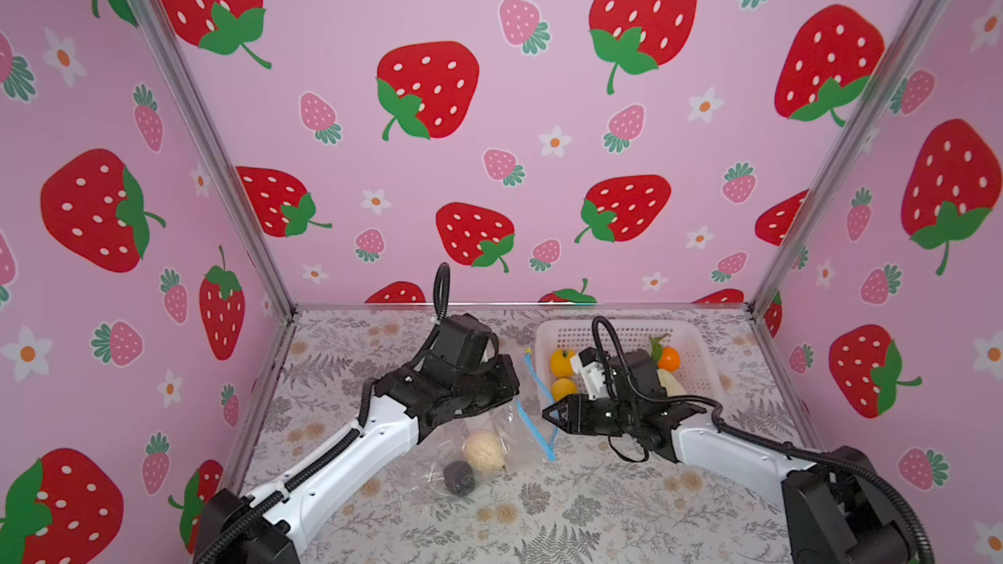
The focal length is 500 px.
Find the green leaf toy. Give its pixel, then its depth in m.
(658, 350), 1.067 m
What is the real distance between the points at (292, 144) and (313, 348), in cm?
44.4
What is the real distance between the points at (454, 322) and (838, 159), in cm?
85.6
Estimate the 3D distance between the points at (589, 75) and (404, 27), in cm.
32.0
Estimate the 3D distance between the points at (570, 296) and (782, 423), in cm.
55.0
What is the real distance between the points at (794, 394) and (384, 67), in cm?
109.1
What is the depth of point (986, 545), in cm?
68.8
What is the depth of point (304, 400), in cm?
106.4
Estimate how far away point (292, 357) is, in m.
1.15
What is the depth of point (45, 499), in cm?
60.9
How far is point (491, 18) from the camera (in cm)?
80.5
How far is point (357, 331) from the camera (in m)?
1.20
